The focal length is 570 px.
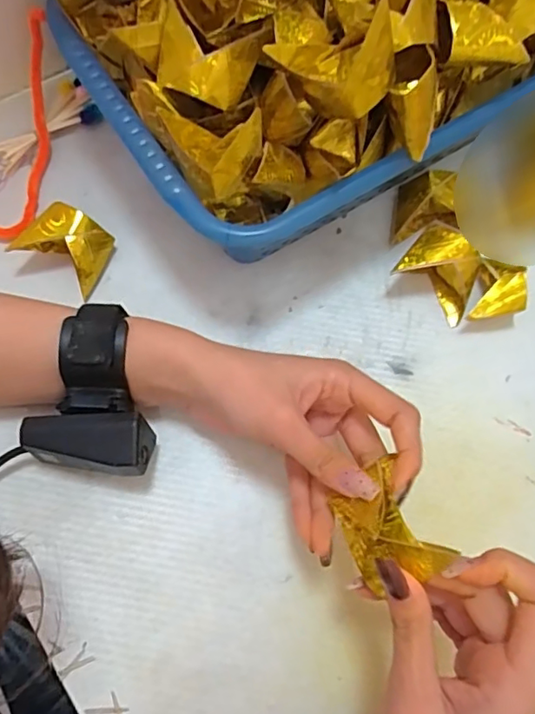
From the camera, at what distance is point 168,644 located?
0.315 metres

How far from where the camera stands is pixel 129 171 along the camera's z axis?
1.386 feet

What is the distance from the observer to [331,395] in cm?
30.0

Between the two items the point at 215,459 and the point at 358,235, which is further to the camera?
the point at 358,235

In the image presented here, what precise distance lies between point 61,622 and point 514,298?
0.337 meters

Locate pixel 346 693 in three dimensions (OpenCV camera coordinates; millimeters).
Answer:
(44, 184, 311)

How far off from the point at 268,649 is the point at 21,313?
23.4 centimetres

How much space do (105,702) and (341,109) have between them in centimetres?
33.9

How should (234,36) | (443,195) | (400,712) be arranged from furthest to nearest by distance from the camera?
(443,195) > (234,36) > (400,712)

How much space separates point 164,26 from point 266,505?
0.911 ft

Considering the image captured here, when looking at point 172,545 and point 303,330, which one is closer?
point 172,545

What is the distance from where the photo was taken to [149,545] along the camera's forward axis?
1.094 feet

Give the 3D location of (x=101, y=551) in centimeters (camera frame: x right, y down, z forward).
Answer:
(-9.7, 11.3, 33.2)

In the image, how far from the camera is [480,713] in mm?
217

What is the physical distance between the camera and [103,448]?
31.2 cm

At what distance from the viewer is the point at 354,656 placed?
0.317 m

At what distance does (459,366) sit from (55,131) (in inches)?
13.35

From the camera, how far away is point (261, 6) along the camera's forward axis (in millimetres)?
302

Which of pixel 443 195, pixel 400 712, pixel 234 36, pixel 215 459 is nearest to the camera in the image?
pixel 400 712

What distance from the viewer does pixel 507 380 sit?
374 mm

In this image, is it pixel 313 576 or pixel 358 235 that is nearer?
pixel 313 576

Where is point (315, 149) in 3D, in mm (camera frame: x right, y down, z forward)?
(29, -124, 339)

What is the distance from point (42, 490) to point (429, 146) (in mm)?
308
